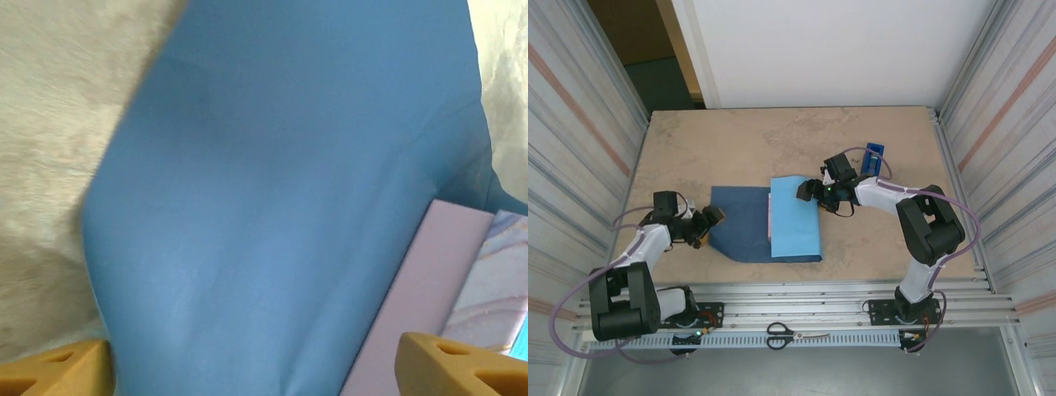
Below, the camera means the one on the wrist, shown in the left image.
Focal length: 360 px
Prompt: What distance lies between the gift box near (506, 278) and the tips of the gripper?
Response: Estimated at 17.2 cm.

